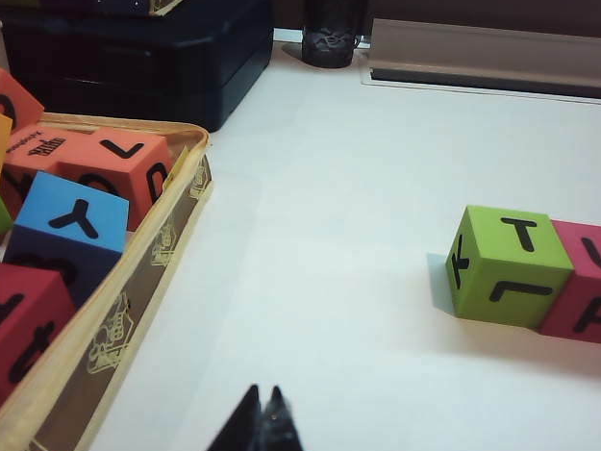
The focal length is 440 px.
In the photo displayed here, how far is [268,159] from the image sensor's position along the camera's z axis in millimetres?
408

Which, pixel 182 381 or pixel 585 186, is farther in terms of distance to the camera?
pixel 585 186

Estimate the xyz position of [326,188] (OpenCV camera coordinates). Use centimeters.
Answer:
(2.2, -3.1, 37.2)

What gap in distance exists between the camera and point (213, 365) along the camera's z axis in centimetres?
23.2

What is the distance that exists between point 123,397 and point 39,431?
58 mm

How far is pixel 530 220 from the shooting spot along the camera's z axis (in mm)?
264

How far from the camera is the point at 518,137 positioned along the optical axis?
0.47m

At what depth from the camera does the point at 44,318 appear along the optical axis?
0.660 ft

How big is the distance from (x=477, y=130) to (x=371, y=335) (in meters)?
0.32

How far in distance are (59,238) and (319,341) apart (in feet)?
0.48

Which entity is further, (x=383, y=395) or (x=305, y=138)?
(x=305, y=138)

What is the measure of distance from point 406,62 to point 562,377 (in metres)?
0.53

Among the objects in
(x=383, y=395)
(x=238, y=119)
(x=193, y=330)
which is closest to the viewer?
(x=383, y=395)

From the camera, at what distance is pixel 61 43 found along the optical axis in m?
0.39

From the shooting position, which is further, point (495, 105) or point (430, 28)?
point (430, 28)

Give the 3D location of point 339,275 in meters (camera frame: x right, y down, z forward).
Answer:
(0.026, 0.033, 0.290)

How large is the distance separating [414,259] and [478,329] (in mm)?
66

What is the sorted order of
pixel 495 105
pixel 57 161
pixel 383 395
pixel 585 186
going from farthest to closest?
pixel 495 105, pixel 585 186, pixel 57 161, pixel 383 395

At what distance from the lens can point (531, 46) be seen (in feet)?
2.07

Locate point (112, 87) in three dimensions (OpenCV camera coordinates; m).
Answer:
(-0.172, -0.126, 0.404)

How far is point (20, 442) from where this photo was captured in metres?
0.15

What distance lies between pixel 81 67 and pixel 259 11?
223 millimetres

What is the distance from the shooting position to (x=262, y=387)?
0.734ft
